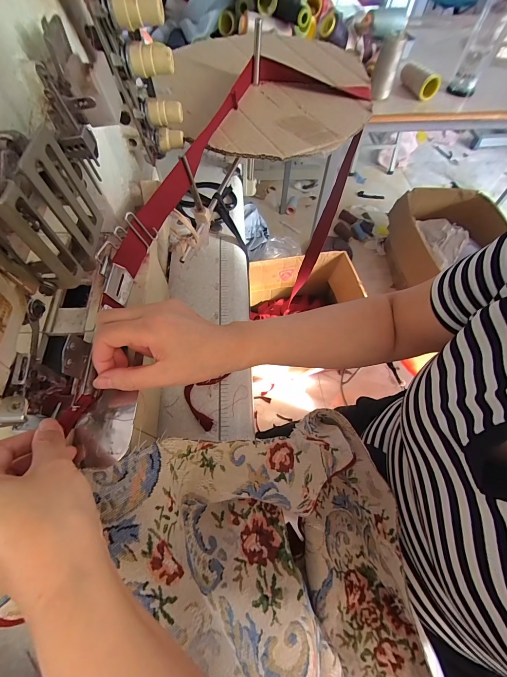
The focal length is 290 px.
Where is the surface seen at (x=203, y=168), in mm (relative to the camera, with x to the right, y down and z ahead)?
(-94, -321, 550)

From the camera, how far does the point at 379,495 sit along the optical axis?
0.33 m

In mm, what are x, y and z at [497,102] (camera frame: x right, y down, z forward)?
(551, -533, 657)

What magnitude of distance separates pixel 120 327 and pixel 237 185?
434 mm

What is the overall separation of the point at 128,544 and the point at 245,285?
13.35 inches

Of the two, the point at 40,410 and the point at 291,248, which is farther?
the point at 291,248

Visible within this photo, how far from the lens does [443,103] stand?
0.64m

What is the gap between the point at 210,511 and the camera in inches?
11.67

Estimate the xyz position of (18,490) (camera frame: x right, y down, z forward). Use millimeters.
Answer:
(-129, 84, 160)

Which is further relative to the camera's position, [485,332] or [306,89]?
[306,89]

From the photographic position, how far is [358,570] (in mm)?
382

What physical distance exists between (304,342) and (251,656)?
275mm

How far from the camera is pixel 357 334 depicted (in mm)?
317

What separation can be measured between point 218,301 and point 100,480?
0.866 feet

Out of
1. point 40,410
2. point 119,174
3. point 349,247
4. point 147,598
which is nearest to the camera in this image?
point 147,598

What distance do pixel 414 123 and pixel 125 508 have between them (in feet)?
2.76

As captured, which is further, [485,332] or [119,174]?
[119,174]

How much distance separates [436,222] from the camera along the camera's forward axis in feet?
3.79

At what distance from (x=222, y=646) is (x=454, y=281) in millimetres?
346

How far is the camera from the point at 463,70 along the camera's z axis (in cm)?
62.4

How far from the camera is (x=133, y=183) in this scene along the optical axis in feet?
1.06

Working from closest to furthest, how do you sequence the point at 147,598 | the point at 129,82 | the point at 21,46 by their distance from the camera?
the point at 21,46 → the point at 147,598 → the point at 129,82

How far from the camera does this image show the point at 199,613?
0.21 metres
